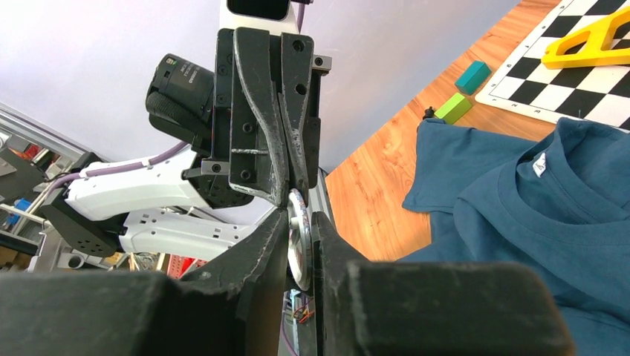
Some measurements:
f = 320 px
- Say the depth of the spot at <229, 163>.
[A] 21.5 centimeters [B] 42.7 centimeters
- A
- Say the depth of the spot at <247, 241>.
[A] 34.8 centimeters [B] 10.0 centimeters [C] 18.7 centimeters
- B
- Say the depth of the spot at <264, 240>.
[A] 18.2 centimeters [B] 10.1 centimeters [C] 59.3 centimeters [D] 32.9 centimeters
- B
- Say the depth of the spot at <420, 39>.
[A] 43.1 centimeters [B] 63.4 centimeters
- B
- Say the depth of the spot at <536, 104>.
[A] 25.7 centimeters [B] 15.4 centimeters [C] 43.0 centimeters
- C
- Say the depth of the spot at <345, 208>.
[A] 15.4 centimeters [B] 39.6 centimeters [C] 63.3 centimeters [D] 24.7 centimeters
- C
